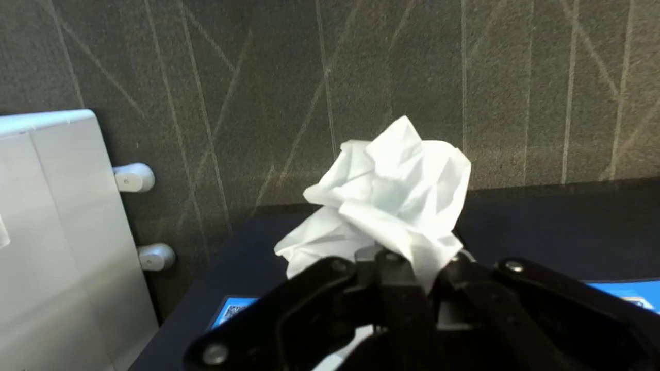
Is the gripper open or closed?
It is closed on what it's holding.
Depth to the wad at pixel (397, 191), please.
14.8 cm.
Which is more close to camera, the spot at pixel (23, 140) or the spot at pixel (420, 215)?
The spot at pixel (420, 215).
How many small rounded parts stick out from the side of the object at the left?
Two.
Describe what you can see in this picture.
A black gripper at the bottom of the view is holding something white and crumpled, like tissue or thin paper, over a dark surface with bits of blue showing. Behind it is a dark grey-brown floor or carpet crossed by pale lines. On the left is part of a white object with two small rounded white parts sticking out from its side.
